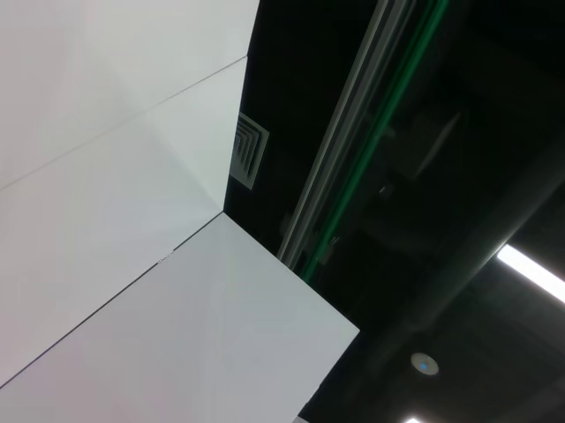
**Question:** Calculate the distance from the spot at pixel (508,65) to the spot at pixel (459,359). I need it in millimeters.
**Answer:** Approximately 2208 millimeters.

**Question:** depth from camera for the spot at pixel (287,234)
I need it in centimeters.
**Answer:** Approximately 299.8 centimeters.

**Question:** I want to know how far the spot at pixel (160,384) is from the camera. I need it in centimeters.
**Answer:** Approximately 91.4 centimeters.

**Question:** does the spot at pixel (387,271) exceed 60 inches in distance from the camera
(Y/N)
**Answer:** Y.

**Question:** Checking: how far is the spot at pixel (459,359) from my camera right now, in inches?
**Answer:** Approximately 142.4 inches.

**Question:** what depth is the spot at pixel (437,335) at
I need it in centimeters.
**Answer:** Approximately 358.9 centimeters.

